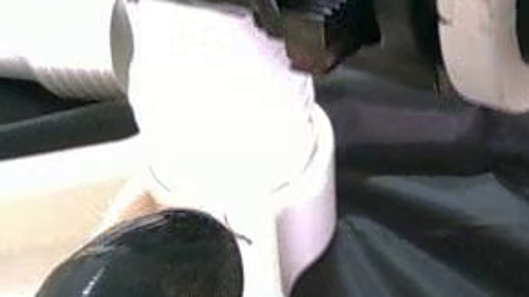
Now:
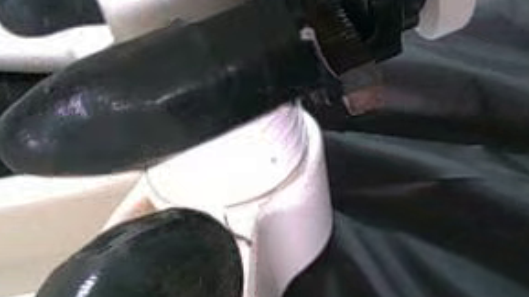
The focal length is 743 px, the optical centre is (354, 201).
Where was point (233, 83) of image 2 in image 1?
moved
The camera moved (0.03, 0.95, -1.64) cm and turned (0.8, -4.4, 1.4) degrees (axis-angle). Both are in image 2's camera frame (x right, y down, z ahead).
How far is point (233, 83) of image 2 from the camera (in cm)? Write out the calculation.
Match in image 1: it moved, so can't triangulate
Estimated depth ≈ 16.2 cm
